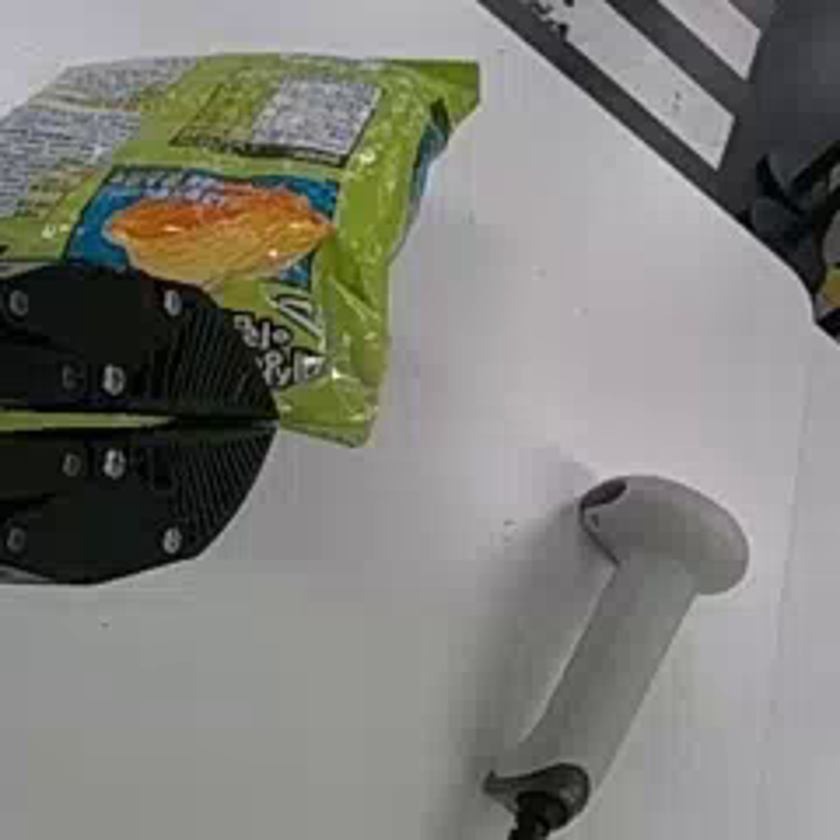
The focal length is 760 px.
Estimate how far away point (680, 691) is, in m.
0.372
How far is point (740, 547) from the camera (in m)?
0.322
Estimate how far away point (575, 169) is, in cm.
53.1
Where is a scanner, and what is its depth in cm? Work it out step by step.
Position in the image: (621, 628)
Endpoints: (488, 794), (695, 490)
Size in pixels = √((695 - 488)² + (794 - 490)²) = 368 px
Real size ≈ 14.7 cm
Distance from the camera = focal length · real size / size in pixels = 760 · 14.7 / 368 = 30.4 cm
